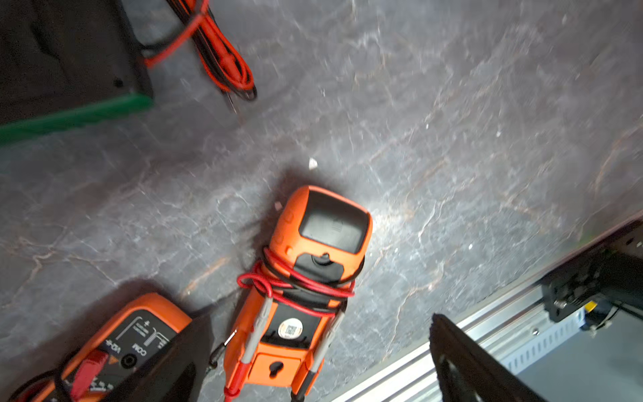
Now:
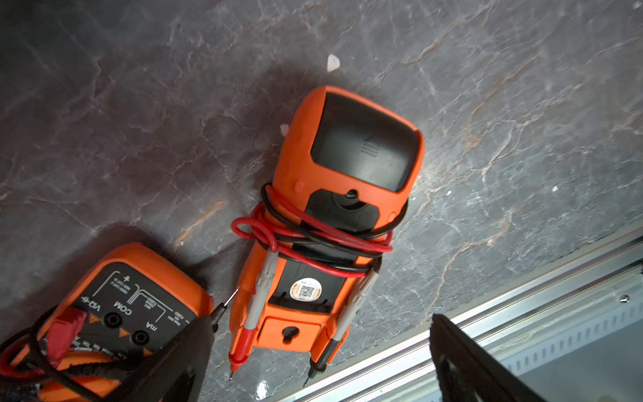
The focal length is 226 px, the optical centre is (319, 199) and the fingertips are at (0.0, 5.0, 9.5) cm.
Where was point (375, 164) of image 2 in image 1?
[340, 236]
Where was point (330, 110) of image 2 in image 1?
[311, 202]
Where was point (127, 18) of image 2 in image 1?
[175, 134]
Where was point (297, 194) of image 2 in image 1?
[288, 256]
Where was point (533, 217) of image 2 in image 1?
[458, 267]
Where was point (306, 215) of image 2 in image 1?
[293, 271]
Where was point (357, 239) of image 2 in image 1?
[329, 287]
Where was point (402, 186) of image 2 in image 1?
[359, 249]
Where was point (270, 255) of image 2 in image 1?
[267, 300]
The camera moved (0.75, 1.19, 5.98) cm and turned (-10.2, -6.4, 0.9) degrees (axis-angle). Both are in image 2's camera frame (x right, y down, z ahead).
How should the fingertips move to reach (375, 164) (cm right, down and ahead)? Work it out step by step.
Same point in image 1: (340, 236)
Lens distortion: small, but non-square pixels can throw off triangulation
Depth by eye ~ 11.7 cm
Right of the camera = (x - centre x) * depth / focal length = (375 - 319) * 11.7 / 226 = 2.9 cm
Down from the camera = (y - centre y) * depth / focal length = (164 - 199) * 11.7 / 226 = -1.8 cm
From the fingertips = (right, down, depth) - fingertips = (2.9, -1.8, 11.7) - (0.0, 5.0, 9.5) = (2.9, -6.8, 2.2) cm
Between the fingers? no
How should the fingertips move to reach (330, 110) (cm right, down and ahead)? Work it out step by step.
Same point in image 1: (311, 202)
Lens distortion: small, but non-square pixels can throw off triangulation
Depth by eye ~ 10.9 cm
Right of the camera ~ 0.5 cm
Down from the camera ~ -4.0 cm
From the fingertips = (right, down, depth) - fingertips = (0.5, -4.0, 10.9) - (0.0, 5.0, 9.5) = (0.5, -9.0, 1.4) cm
Between the fingers? no
